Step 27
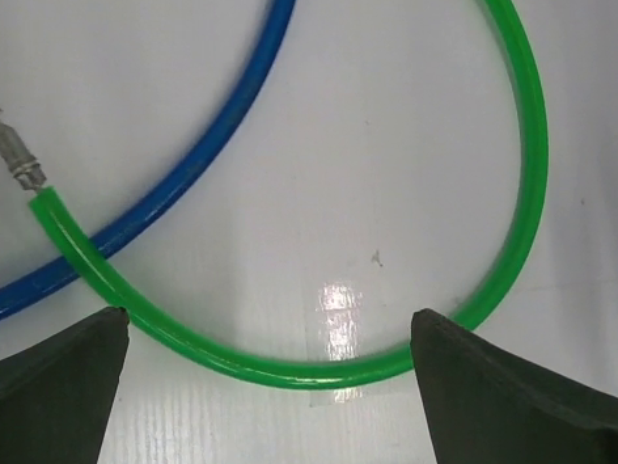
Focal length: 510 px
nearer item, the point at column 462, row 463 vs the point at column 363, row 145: point at column 462, row 463
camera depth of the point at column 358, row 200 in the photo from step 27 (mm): 280
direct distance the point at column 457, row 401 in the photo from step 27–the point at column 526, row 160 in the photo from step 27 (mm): 260
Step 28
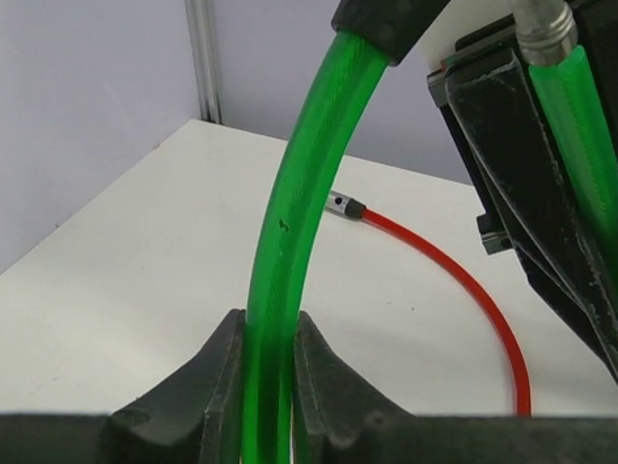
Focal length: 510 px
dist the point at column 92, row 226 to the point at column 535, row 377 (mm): 569
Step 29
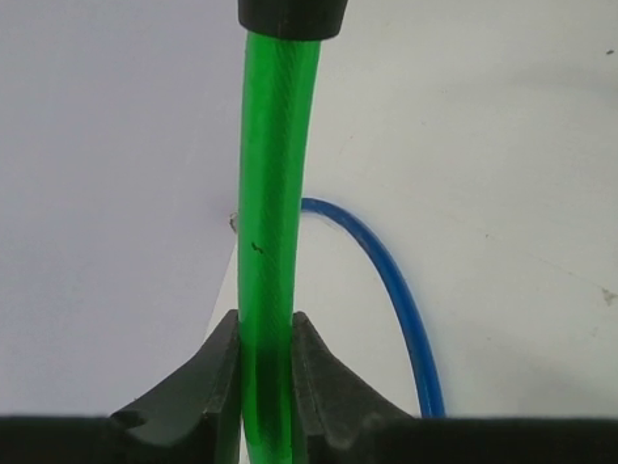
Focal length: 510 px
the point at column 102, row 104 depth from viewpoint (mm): 507
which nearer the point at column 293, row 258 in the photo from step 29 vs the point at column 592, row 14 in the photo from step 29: point at column 293, row 258 in the photo from step 29
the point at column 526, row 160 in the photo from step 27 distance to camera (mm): 336
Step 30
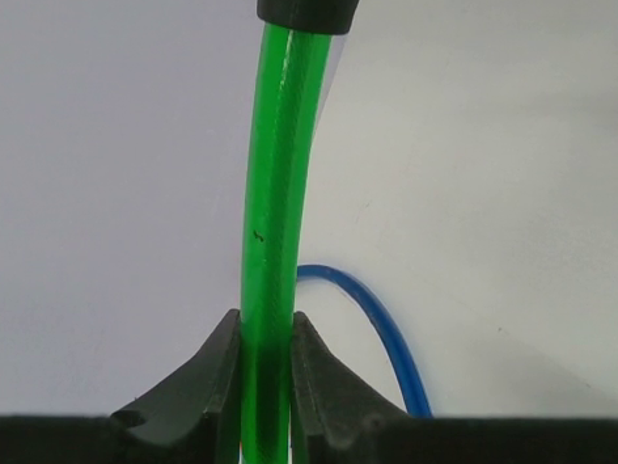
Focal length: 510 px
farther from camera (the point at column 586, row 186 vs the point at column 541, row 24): point at column 541, row 24
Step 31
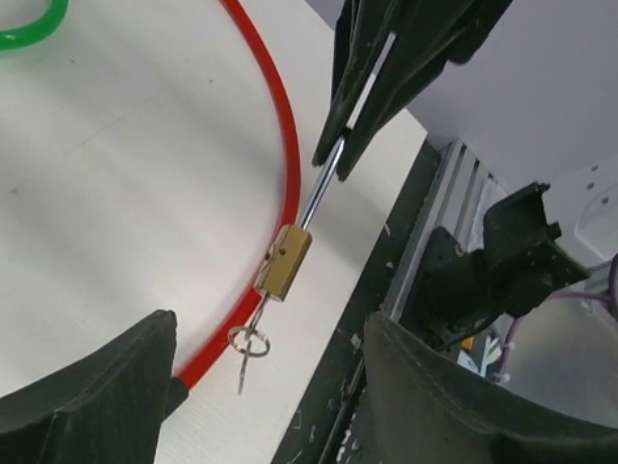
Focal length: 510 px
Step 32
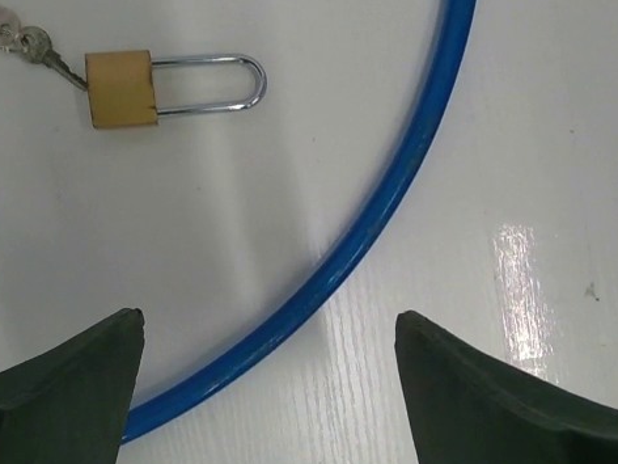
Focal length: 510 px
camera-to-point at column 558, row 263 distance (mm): 241
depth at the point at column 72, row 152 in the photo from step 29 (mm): 508
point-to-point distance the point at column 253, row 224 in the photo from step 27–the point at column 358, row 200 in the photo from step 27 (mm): 62
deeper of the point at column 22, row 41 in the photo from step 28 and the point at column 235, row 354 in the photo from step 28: point at column 22, row 41 in the photo from step 28
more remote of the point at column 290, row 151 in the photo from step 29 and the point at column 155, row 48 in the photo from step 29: point at column 155, row 48 in the photo from step 29
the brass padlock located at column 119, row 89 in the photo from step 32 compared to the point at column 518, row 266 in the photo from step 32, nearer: brass padlock located at column 119, row 89 in the photo from step 32
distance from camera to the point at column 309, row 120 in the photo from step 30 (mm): 97
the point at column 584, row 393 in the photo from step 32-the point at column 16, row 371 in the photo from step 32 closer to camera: point at column 16, row 371 in the photo from step 32
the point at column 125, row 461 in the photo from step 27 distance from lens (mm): 215
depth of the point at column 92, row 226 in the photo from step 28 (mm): 680
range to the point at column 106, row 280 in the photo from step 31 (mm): 315
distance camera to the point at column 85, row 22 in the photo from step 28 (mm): 633
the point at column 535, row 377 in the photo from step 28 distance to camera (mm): 508
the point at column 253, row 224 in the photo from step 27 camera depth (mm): 252
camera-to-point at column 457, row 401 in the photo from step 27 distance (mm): 114
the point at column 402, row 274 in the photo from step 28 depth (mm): 616
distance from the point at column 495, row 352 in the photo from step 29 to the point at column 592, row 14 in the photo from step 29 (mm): 171
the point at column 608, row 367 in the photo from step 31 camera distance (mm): 707
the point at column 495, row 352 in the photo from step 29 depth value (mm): 259
